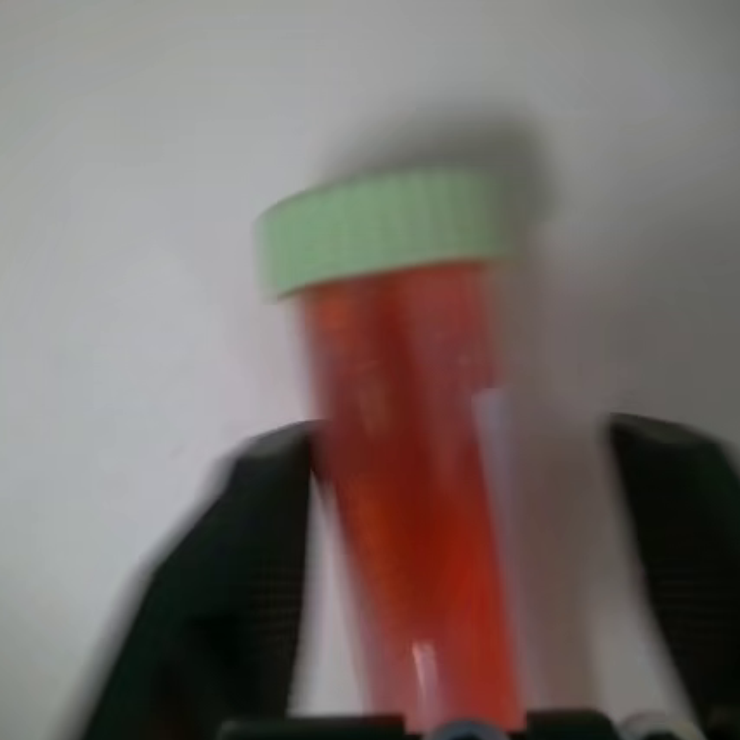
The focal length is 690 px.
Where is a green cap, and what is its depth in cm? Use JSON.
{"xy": [406, 217], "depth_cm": 9.0}
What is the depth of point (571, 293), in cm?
11.6
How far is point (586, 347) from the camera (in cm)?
11.7
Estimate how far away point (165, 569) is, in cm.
7.4
